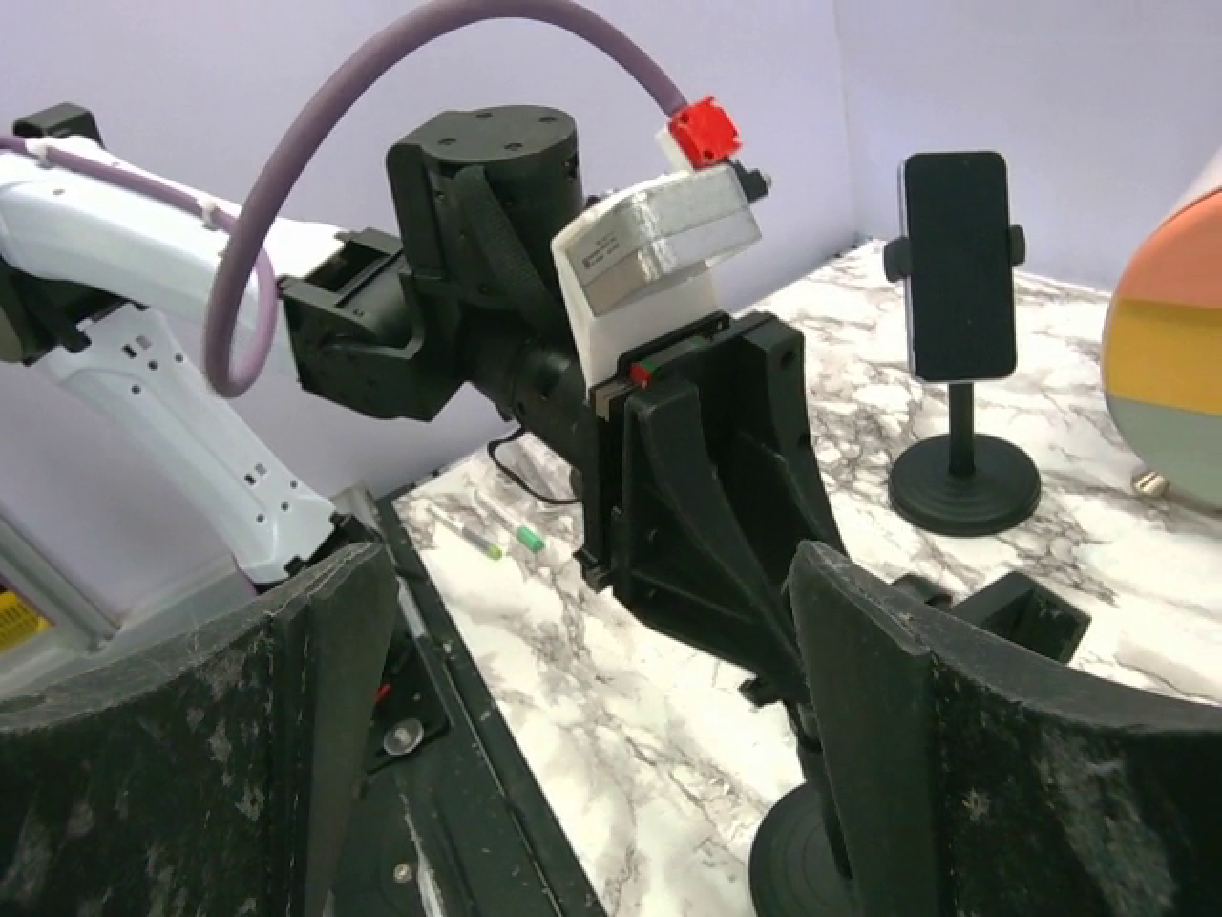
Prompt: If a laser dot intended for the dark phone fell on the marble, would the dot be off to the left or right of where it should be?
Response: left

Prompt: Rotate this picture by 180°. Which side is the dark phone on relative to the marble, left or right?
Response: left

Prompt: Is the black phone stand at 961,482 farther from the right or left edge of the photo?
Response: left

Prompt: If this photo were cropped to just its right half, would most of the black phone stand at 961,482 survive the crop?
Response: yes

